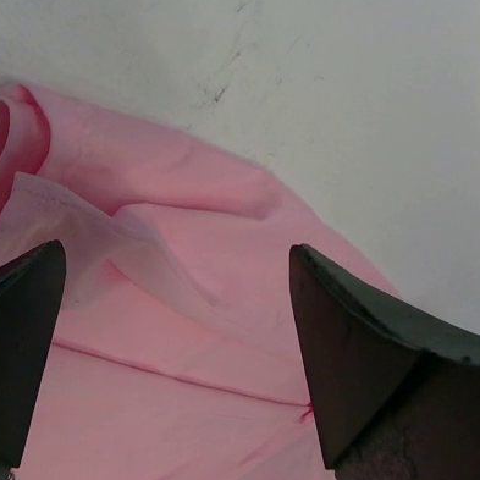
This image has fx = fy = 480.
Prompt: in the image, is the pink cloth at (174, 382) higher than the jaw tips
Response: No.

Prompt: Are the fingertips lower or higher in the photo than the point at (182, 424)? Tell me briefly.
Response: In the photo, the fingertips appear higher than the point at (182, 424).

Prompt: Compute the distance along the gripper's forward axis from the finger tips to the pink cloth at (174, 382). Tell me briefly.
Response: The axial distance from the jaws to the pink cloth at (174, 382) is 1.4 cm.

